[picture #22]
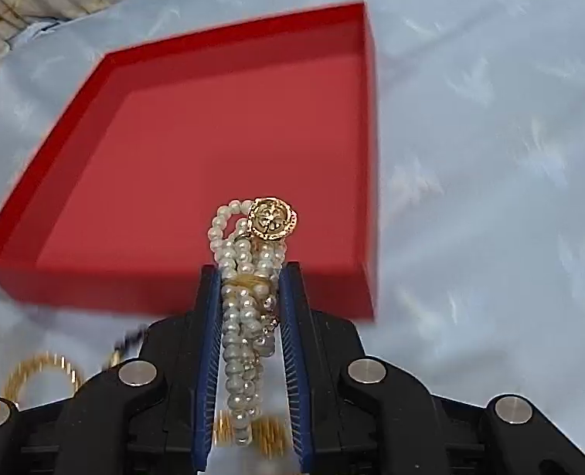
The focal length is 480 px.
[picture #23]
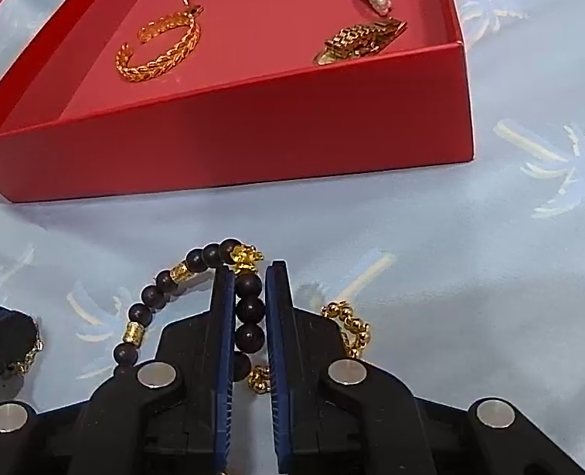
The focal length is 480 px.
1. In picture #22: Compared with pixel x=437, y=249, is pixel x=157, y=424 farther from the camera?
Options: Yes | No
No
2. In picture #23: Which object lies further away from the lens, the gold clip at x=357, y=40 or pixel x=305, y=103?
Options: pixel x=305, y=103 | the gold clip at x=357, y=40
the gold clip at x=357, y=40
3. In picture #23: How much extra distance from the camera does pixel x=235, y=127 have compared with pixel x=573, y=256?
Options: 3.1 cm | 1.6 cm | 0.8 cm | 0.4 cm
3.1 cm
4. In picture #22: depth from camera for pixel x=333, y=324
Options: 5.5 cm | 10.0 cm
10.0 cm
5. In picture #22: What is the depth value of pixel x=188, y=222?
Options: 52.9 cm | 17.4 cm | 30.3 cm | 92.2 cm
30.3 cm
